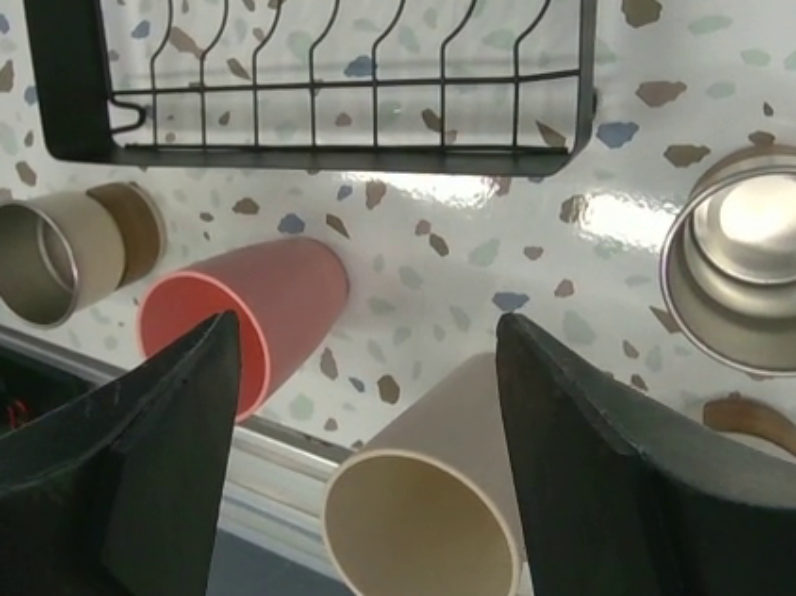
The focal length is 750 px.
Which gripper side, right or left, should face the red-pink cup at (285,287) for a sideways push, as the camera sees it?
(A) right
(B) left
B
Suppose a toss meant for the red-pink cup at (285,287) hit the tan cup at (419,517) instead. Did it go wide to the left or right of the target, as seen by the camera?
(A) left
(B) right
B
